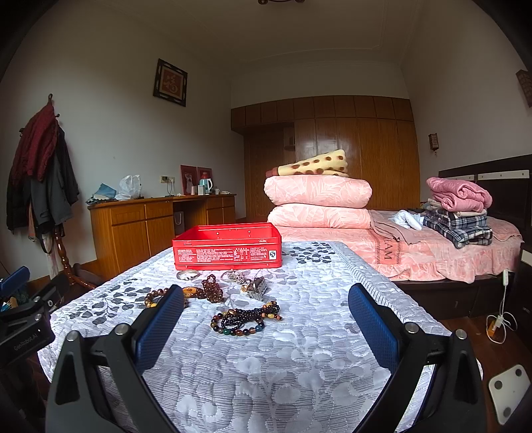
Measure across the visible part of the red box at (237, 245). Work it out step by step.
Actual size ≈ 23.8 cm
Edges: (173, 249), (281, 244)
Size in pixels = sqrt((281 - 173)^2 + (249 - 244)^2) = 108 px
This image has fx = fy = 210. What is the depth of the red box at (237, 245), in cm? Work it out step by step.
Depth = focal length * actual size / size in pixels = 210 * 23.8 / 108 = 46.3 cm
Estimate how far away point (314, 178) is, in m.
1.170
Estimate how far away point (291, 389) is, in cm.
13.0
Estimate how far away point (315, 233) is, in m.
1.071
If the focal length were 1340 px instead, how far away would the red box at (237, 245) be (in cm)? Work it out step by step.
Depth = focal length * actual size / size in pixels = 1340 * 23.8 / 108 = 295.3 cm
